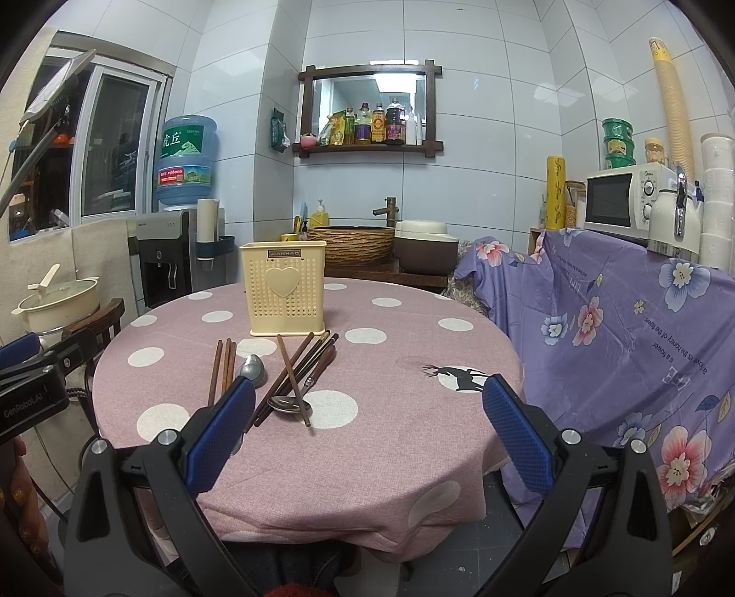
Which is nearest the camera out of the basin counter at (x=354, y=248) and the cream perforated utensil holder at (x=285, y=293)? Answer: The cream perforated utensil holder is closest.
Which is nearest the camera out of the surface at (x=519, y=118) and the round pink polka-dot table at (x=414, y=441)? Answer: The round pink polka-dot table at (x=414, y=441) is closest.
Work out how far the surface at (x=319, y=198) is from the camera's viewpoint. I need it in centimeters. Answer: It's about 143.0 centimeters away.
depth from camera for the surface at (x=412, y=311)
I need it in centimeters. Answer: About 61.4 centimeters from the camera.
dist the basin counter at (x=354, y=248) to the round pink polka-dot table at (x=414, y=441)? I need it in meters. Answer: About 0.870 meters apart.
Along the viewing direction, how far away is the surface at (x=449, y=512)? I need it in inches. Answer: Roughly 8.8 inches.
